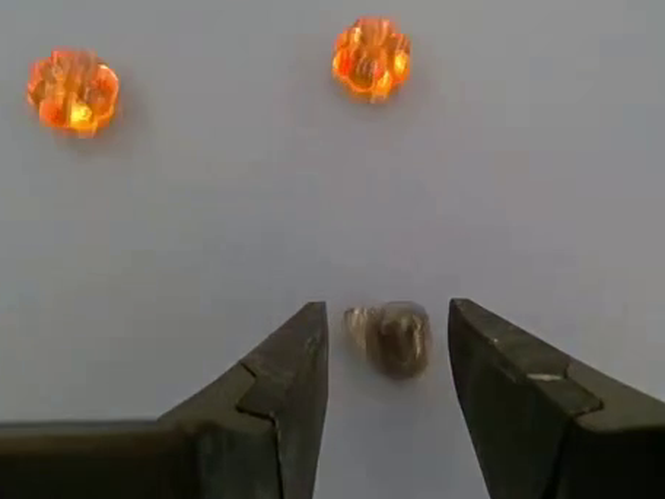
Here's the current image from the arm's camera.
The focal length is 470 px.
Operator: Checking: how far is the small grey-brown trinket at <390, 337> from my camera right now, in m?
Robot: 0.123m
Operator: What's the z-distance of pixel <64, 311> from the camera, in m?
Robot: 0.126m
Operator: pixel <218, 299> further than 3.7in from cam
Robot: yes
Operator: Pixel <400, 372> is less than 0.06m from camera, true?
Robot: no
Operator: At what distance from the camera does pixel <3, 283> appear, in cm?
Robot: 12.6cm
